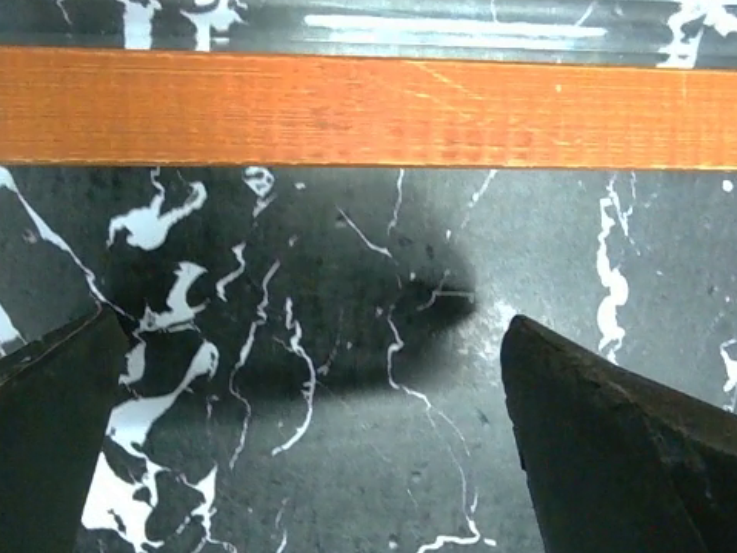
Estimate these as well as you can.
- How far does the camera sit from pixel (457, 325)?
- Roughly 16.4 cm
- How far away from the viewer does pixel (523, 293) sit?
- Roughly 16.5 cm
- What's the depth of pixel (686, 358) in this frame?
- Roughly 18.0 cm
